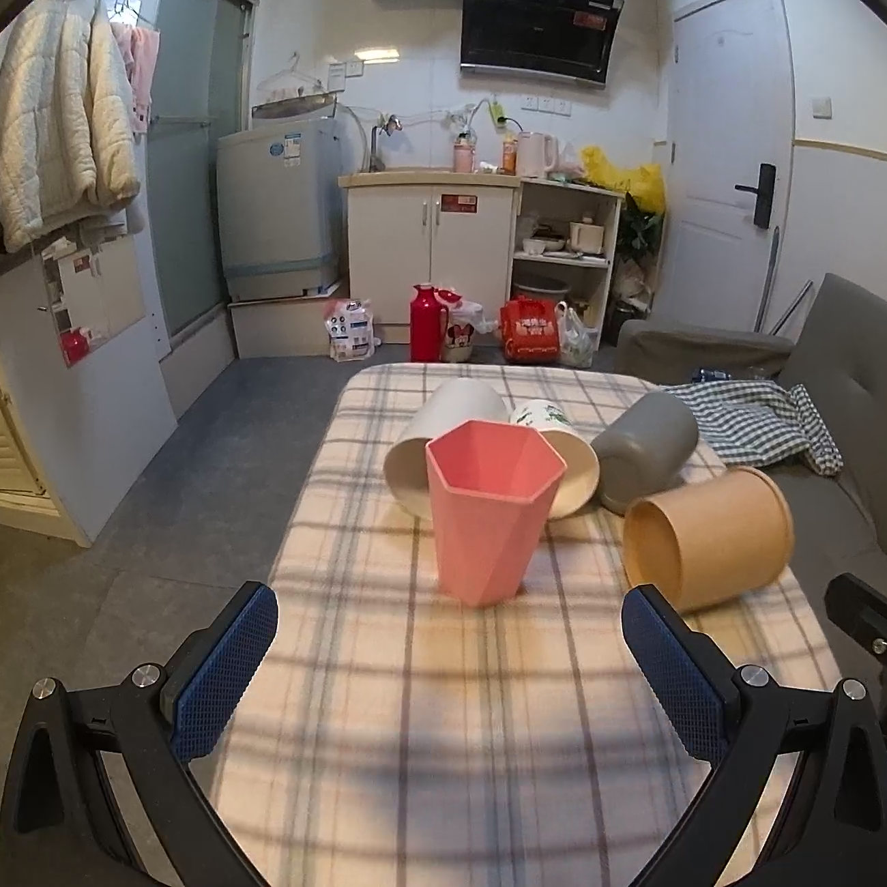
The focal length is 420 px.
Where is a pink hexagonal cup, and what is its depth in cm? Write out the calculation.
Position in the image: (496, 475)
Opposite edges: (492, 422), (509, 598)
Size in the image = √((509 − 492)² + (598 − 422)²) = 177 px
True size ≈ 10.3 cm
Depth = focal length × true size ÷ size in the image = 420 × 10.3 ÷ 177 = 24.4 cm
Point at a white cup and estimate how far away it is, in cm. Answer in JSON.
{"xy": [545, 417], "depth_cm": 29.5}
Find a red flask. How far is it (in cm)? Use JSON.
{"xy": [428, 312], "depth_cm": 147.2}
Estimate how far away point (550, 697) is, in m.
0.195
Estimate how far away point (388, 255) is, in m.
1.620
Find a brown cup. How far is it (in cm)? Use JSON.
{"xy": [716, 540], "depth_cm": 19.4}
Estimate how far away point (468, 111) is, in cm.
150.4
